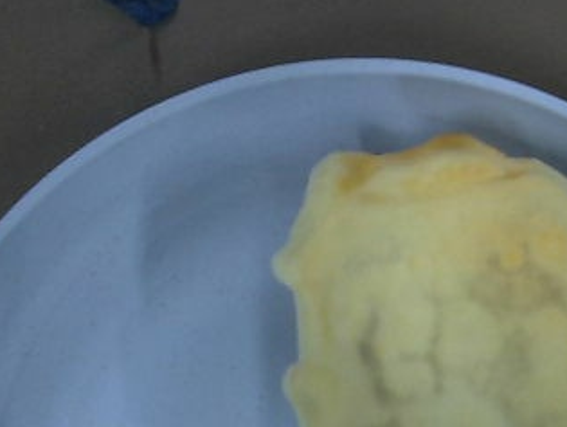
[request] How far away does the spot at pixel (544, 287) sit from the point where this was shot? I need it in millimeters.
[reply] 144mm
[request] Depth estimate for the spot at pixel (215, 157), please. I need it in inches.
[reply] 7in
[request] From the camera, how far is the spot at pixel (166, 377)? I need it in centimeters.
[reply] 19cm
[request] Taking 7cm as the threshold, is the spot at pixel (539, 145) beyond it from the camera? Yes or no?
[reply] Yes
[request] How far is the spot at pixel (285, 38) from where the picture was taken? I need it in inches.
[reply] 8in
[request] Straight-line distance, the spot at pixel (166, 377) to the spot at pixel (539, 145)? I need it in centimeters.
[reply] 10cm
